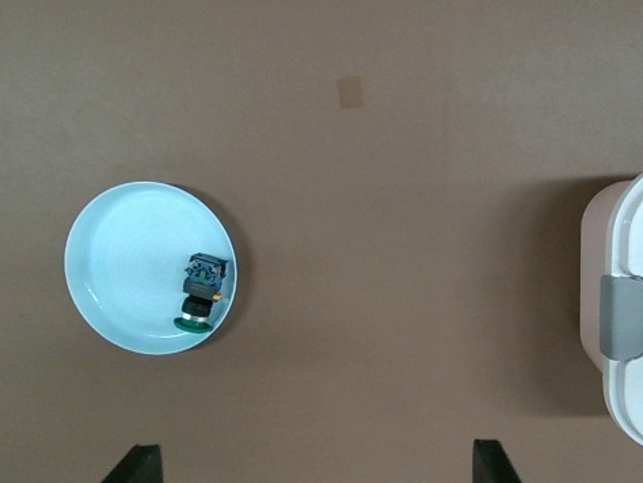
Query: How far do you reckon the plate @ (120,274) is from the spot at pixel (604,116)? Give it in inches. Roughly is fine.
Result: 21
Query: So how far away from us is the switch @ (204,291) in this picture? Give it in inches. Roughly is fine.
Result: 21
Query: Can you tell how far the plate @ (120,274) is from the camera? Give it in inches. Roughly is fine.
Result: 23
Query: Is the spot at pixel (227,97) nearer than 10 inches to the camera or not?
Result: No.
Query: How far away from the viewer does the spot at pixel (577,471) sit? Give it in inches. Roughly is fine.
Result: 22
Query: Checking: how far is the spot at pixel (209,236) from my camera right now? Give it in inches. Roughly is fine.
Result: 22
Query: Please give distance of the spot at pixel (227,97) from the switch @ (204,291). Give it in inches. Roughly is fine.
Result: 8
